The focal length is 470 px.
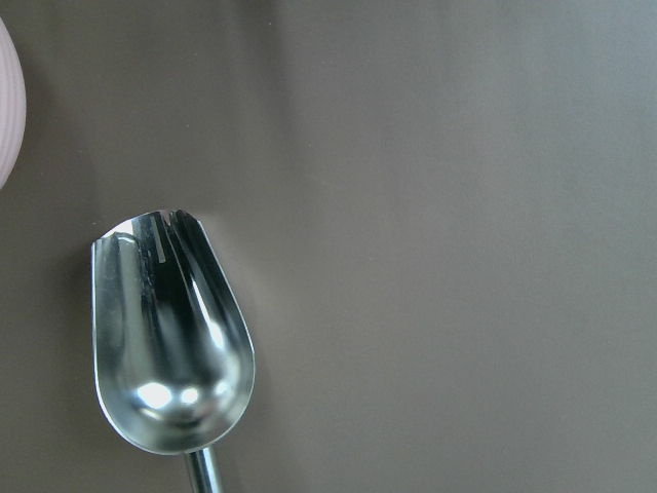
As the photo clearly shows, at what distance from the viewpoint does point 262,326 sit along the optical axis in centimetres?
32.4

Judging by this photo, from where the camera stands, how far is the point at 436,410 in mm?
335

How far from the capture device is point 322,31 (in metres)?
0.30

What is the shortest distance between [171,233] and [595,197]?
0.924 ft

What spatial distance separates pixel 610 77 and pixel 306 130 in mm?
203

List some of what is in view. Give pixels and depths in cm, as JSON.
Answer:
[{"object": "steel scoop", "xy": [168, 338], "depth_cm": 29.6}]

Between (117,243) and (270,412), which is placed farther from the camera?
(270,412)

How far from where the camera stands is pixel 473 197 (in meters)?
0.32

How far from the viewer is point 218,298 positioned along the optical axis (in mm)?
293

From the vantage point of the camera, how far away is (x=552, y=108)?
12.32 inches

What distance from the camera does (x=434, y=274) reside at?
324 mm

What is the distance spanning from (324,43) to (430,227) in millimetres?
138

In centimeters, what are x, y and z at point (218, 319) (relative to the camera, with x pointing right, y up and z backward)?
(-6.9, -4.6, -29.4)

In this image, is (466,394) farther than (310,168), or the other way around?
(466,394)

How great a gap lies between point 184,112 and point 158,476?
0.25 m

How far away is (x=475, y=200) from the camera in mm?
319

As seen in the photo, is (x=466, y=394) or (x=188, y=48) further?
(x=466, y=394)

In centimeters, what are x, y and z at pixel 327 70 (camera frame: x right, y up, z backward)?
(-0.1, 11.2, -30.6)
